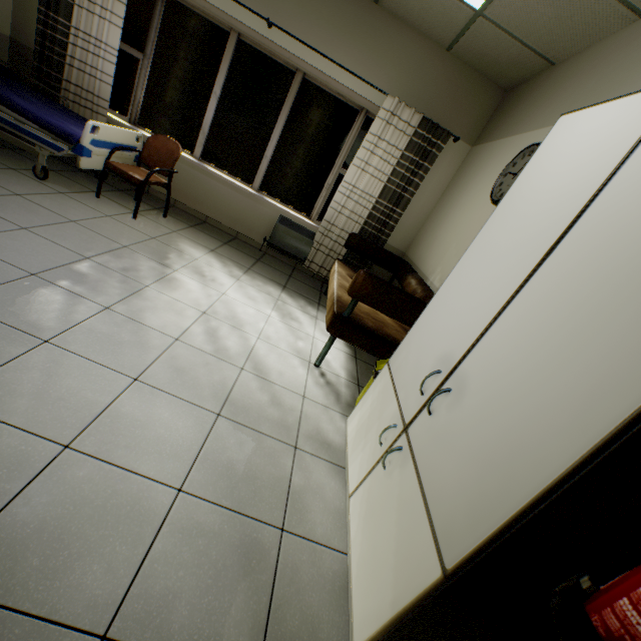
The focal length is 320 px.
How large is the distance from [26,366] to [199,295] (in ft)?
4.83

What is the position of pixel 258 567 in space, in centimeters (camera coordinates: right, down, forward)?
(-25, 101, 131)

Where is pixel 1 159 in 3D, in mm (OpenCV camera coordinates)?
(-3334, -1680, 3350)

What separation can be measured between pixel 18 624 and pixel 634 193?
213 cm

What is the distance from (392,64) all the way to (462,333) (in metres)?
4.16

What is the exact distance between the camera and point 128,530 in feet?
3.96

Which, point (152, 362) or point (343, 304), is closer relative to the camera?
point (152, 362)

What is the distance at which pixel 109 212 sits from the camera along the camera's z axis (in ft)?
11.5

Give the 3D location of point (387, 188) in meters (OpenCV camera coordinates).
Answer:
(0.92, -1.82, 4.44)

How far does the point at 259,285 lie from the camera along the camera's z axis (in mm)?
3791

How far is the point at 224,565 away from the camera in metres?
1.26

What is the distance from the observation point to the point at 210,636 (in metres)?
1.07

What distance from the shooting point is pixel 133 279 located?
2635 mm

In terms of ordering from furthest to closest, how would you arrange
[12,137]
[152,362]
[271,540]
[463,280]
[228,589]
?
[12,137], [152,362], [463,280], [271,540], [228,589]

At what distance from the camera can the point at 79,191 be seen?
361cm

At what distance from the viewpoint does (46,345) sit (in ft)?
5.64

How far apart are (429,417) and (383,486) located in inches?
15.1

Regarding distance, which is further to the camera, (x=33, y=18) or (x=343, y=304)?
(x=33, y=18)

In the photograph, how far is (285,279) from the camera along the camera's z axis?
4402 millimetres

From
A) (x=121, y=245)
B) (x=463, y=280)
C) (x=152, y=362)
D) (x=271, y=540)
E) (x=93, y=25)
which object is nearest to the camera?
(x=271, y=540)

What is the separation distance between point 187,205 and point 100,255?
2399mm

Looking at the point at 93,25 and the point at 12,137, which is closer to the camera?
the point at 12,137

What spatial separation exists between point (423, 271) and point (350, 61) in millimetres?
2792
